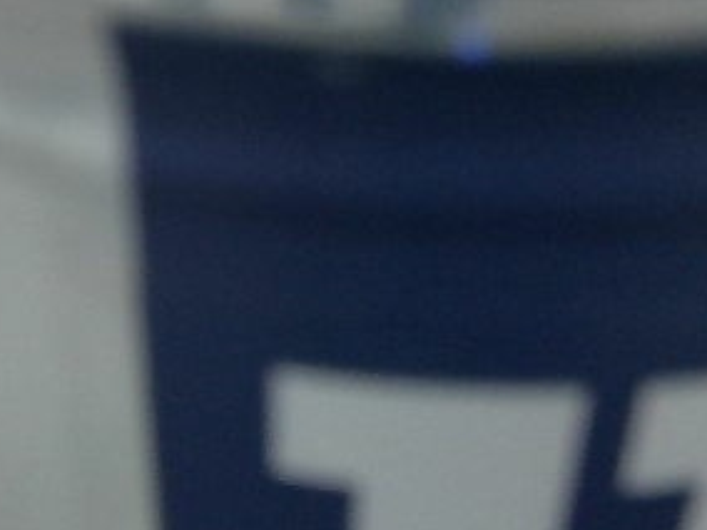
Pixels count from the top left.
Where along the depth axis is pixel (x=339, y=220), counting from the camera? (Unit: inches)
around 3.7 inches
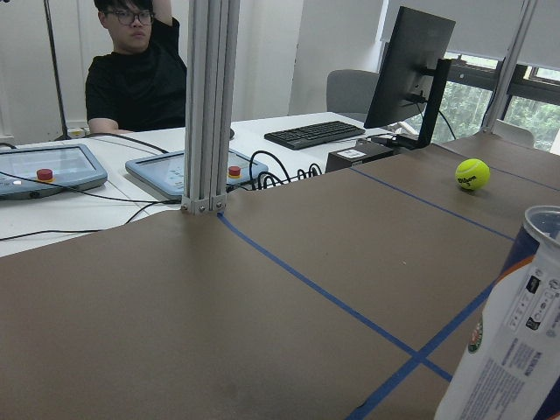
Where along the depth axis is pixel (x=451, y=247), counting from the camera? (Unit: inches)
around 25.5 inches
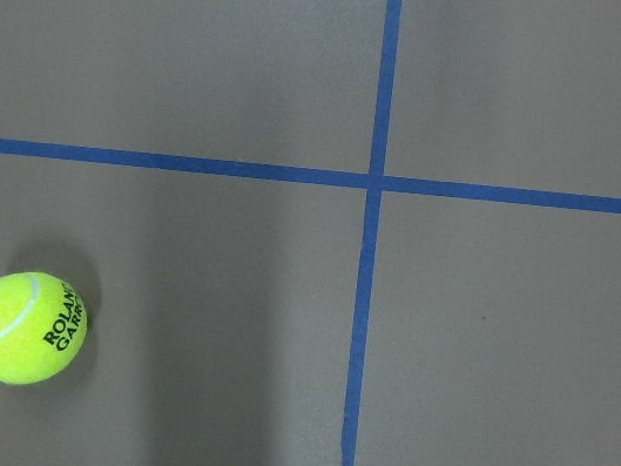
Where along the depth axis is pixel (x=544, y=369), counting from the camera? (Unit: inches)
around 14.5 inches
